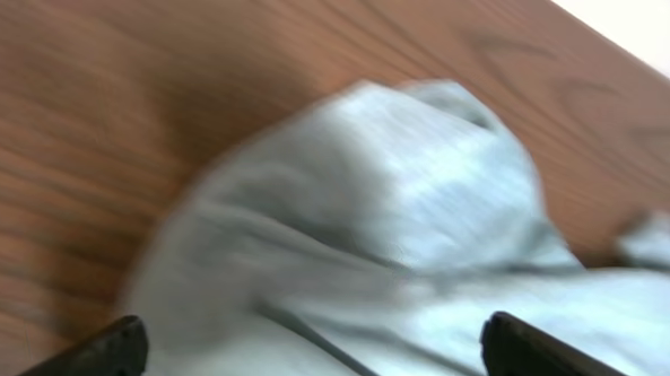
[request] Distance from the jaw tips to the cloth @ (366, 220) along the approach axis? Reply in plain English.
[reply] Estimated 9.4 cm.
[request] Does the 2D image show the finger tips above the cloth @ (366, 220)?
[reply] No.
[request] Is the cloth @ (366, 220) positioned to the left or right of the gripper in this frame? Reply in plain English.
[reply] That's right.
